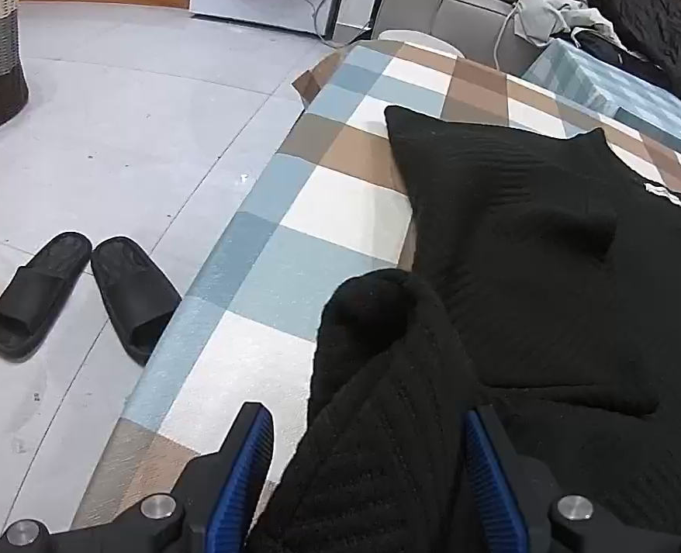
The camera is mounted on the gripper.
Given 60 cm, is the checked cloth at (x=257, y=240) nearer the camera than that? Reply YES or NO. YES
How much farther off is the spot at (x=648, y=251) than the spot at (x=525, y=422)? 14 cm
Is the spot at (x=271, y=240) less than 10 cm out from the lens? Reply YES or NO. NO
